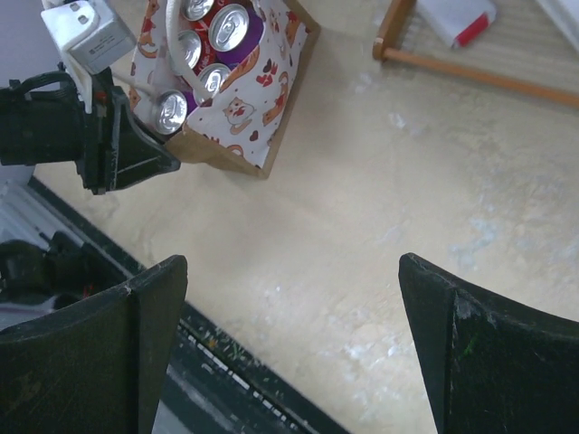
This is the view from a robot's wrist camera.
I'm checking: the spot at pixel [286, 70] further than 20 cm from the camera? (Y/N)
Y.
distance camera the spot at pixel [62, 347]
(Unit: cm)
6.9 cm.
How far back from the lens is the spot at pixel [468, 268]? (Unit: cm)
38.3 cm.
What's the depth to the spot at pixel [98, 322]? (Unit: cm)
8.2 cm.
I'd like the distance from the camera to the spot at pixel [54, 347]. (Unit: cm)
6.7 cm.
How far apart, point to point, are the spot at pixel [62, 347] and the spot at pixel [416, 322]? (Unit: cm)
10.8 cm.
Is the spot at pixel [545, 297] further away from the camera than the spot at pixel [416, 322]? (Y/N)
Y.
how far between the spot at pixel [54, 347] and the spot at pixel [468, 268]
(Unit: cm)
39.4 cm.
